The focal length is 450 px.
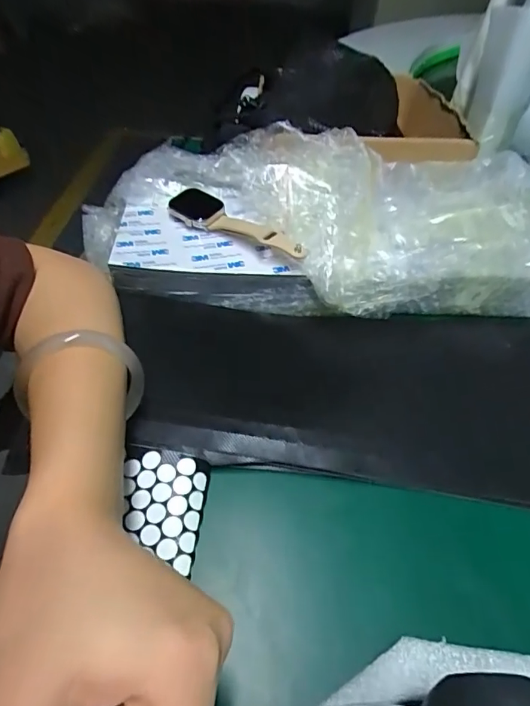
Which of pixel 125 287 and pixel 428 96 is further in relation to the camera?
pixel 428 96

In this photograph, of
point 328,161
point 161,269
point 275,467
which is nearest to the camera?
point 275,467

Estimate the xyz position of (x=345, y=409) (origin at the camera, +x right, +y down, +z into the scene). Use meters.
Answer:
(0.064, 0.045, 0.359)

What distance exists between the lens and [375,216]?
0.358 meters

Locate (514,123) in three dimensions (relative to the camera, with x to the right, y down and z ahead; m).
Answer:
(0.264, -0.243, 0.474)

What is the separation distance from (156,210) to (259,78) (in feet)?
0.815

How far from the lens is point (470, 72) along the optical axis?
488 mm

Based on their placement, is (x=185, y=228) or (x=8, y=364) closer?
(x=185, y=228)

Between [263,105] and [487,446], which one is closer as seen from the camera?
[487,446]

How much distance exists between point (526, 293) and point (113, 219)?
34.3 centimetres

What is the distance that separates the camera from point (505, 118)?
18.35 inches

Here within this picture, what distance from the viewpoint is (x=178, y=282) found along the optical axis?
0.335 metres

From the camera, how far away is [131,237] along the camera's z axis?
34.8 centimetres

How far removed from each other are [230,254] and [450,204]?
18.8cm

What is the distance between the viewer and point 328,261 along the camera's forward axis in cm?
31.8

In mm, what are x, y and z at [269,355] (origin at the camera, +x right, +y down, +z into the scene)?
(4, 2, 355)

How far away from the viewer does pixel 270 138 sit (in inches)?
14.90

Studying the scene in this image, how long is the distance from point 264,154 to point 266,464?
256 mm

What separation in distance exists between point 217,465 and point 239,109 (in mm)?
318

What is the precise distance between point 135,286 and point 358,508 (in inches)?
8.61

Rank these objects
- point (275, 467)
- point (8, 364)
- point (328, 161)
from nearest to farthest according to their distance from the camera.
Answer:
point (275, 467)
point (328, 161)
point (8, 364)

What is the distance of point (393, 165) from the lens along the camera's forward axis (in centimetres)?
39.7

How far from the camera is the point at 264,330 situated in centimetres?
34.4
